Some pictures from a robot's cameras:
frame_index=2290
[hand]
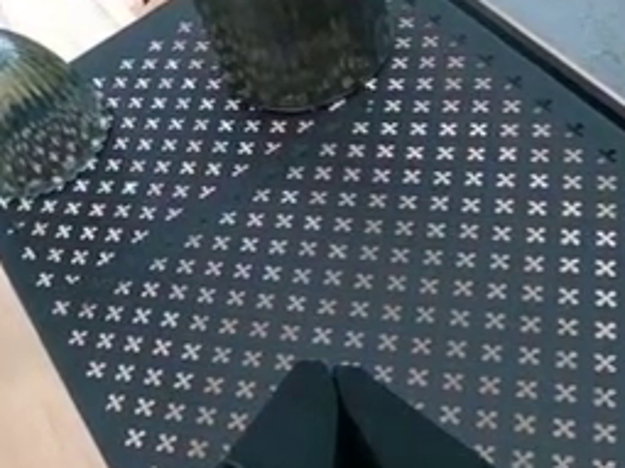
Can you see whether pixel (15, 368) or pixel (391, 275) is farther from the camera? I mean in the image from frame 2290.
That would be pixel (15, 368).
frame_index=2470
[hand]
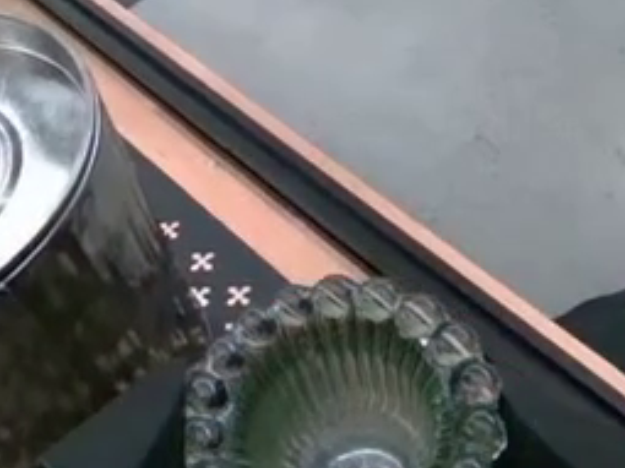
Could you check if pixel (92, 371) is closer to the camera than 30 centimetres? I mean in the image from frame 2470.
yes
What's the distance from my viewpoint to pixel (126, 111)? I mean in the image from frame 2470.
Estimated at 45.6 centimetres.
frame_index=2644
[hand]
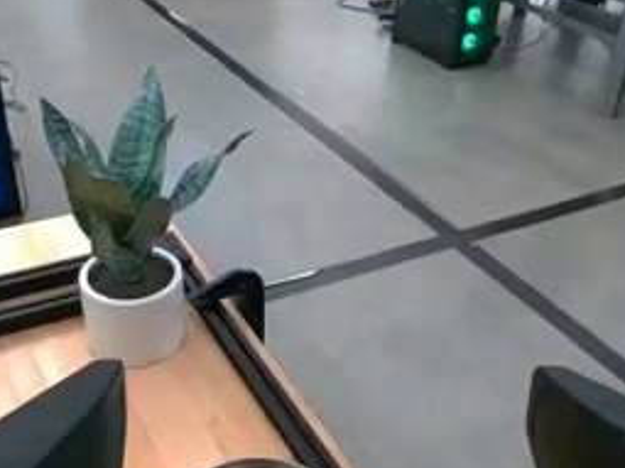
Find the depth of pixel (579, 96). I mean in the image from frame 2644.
Its depth is about 348.5 centimetres.
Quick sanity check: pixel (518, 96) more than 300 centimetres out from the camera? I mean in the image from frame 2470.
no
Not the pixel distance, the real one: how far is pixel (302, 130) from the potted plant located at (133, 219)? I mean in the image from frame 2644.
approx 247.2 centimetres
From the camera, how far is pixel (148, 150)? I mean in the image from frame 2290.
Somewhere near 33.3 centimetres.
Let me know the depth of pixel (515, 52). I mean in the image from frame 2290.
Close to 32.4 centimetres.
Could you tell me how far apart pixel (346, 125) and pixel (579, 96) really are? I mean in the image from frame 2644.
My estimate is 106.8 centimetres.
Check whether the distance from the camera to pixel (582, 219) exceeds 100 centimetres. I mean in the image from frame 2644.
yes
